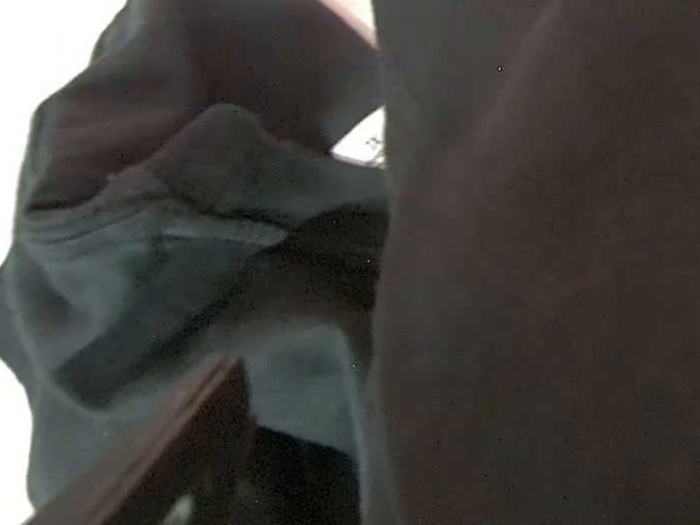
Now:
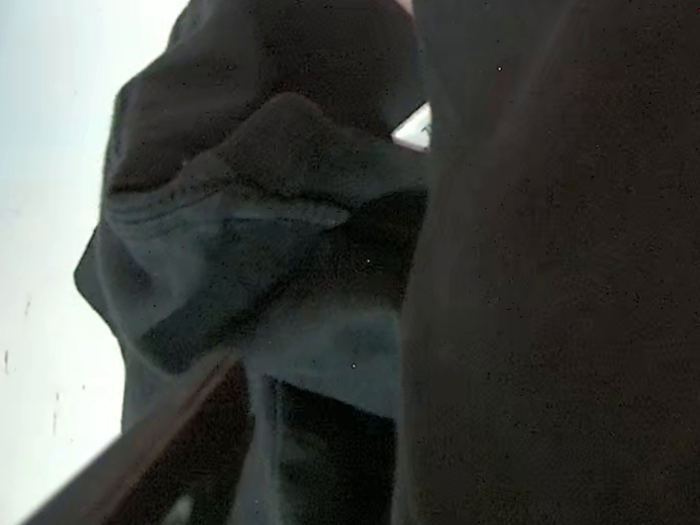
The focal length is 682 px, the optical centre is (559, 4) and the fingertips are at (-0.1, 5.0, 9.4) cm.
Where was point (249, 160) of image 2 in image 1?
[181, 173]
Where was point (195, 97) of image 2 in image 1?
[120, 112]
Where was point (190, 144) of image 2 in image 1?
[116, 159]
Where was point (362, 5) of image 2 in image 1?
[300, 19]
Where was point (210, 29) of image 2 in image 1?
[137, 43]
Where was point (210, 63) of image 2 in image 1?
[137, 77]
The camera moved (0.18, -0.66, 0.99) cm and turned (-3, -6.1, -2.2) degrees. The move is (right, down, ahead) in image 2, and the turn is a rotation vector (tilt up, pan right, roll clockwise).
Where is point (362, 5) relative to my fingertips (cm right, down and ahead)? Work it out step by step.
Match in image 1: (300, 19)
Lens distortion: small, but non-square pixels can throw off triangulation
Depth by eye: about 21.0 cm
Right of the camera = (x - centre x) * depth / focal length = (362 - 559) * 21.0 / 682 = -6.1 cm
Down from the camera = (y - centre y) * depth / focal length = (5 - 4) * 21.0 / 682 = 0.0 cm
From the fingertips = (right, down, depth) - fingertips = (-6.1, 0.0, 21.0) - (-0.1, 5.0, 9.4) = (-6.0, -5.0, 11.6) cm
Between the fingers? no
